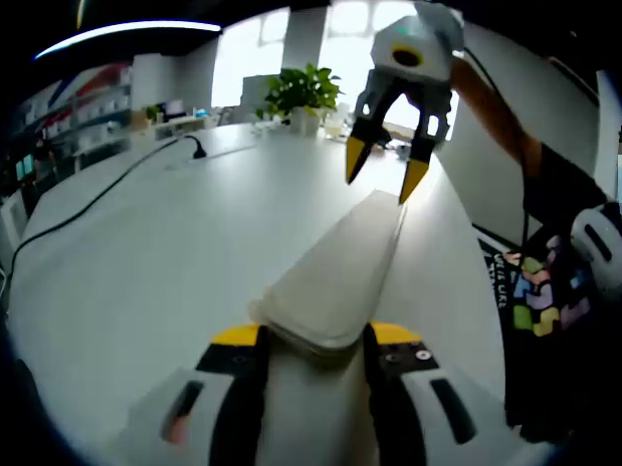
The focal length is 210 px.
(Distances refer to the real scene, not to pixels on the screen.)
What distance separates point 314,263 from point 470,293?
0.529ft

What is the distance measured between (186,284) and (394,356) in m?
0.150

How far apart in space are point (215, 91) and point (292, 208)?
412.3 centimetres

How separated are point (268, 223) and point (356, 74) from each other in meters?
2.603

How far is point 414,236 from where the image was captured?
0.770ft

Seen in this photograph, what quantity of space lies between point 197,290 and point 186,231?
8.9 centimetres

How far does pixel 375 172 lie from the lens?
1.501 ft

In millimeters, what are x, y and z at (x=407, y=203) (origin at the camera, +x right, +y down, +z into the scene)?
(160, -49, 321)

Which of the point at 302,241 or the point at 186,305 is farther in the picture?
the point at 302,241

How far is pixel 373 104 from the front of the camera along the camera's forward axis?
17.7 centimetres

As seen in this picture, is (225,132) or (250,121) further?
(250,121)

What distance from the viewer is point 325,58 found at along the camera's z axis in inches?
78.40

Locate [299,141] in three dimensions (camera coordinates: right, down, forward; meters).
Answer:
(-0.042, -0.333, 0.711)

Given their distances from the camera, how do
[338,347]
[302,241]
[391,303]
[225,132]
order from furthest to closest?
[225,132]
[302,241]
[391,303]
[338,347]

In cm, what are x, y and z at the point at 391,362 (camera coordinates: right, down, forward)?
(3.1, 5.1, 6.7)

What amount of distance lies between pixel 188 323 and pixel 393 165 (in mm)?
606

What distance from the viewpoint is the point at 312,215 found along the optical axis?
0.823 ft

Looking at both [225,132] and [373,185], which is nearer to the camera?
[373,185]

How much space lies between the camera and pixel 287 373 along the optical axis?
9.9 centimetres

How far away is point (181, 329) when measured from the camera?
0.356 ft

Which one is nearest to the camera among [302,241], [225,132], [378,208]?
[302,241]

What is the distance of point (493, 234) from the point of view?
6.093ft

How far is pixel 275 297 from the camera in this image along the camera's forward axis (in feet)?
0.357
